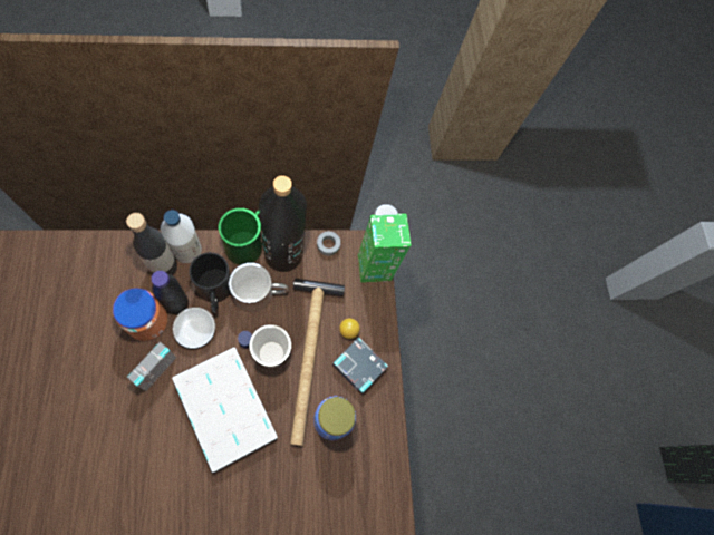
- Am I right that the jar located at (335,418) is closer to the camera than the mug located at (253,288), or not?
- Yes.
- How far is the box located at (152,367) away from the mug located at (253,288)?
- 27.0 cm.
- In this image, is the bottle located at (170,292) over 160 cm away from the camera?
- No.
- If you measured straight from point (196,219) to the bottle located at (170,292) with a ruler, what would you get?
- 95.1 cm.
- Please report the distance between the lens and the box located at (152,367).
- 95.8 cm.
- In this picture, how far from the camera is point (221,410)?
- 99.0 cm.
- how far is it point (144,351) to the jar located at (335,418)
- 42.6 cm.
